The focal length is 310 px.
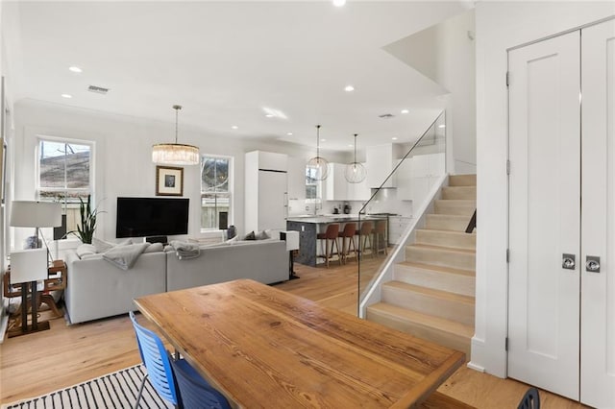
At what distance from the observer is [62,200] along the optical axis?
5383 millimetres

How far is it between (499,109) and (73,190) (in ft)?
20.9

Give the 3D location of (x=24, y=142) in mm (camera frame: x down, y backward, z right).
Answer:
(-974, -4945, -4446)

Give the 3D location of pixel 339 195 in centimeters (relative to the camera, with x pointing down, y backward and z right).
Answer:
(-28, -968, 99)

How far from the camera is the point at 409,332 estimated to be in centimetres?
292

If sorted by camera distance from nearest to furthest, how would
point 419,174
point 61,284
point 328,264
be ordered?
point 61,284 < point 419,174 < point 328,264

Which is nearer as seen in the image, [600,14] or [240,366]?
[240,366]

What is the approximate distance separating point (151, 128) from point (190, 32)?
387 cm

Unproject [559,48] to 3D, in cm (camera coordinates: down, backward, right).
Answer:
(-106, -214, 172)

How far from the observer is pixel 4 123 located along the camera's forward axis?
3.42 meters

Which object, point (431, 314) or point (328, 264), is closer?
point (431, 314)

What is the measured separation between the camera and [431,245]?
378cm

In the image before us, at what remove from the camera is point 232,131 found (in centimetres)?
693

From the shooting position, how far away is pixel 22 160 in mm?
4934

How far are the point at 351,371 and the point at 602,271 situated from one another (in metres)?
1.89

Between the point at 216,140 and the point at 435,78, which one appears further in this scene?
the point at 216,140

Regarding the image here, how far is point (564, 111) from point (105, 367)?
395cm

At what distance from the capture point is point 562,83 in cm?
214

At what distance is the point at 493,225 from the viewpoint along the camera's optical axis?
2.46 m

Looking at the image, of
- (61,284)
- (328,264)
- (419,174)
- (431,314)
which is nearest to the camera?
(431,314)

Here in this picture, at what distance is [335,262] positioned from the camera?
6.88 metres

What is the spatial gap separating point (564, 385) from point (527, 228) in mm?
1066

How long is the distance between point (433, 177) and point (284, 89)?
8.25ft
